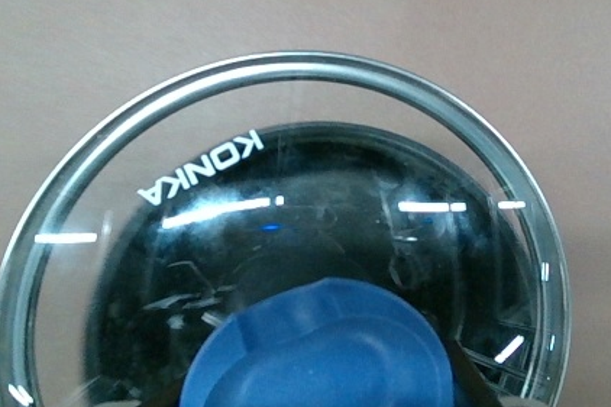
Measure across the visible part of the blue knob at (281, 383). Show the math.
Physical size ≈ 5.8 cm
Edge pixels: (184, 383), (453, 383)
Size in the image = 453 - 184 = 269 px
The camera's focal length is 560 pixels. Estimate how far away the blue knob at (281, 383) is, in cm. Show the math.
Distance = focal length · physical size / size in the image = 560 · 5.8 / 269 = 12.1 cm
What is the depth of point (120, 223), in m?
0.204
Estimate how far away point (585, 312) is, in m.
0.307
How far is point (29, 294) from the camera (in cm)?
16.9
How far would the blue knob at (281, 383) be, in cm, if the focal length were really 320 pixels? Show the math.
Distance = focal length · physical size / size in the image = 320 · 5.8 / 269 = 6.9 cm
